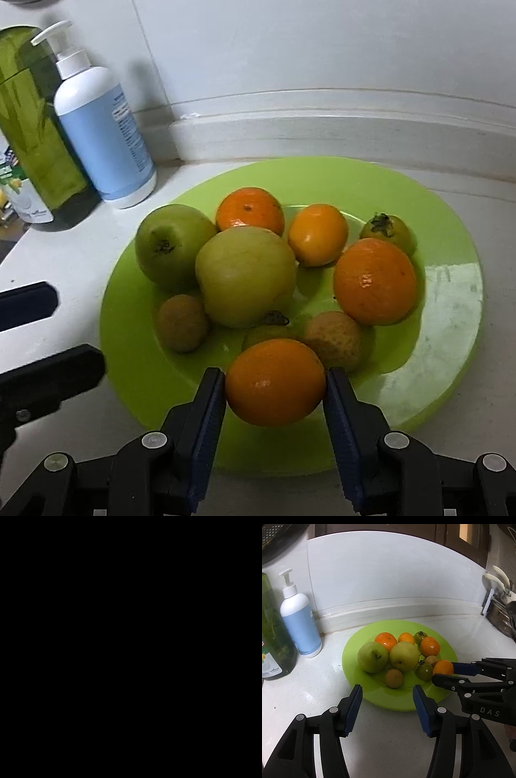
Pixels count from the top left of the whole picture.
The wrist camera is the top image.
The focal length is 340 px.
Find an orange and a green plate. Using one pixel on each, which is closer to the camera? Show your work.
Orange: at (274, 381), depth: about 10.5 cm
Green plate: at (450, 292), depth: about 15.4 cm
Depths: 10.5 < 15.4
Closer: orange
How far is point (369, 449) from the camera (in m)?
0.074
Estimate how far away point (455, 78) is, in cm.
19.4
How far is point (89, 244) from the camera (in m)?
0.270
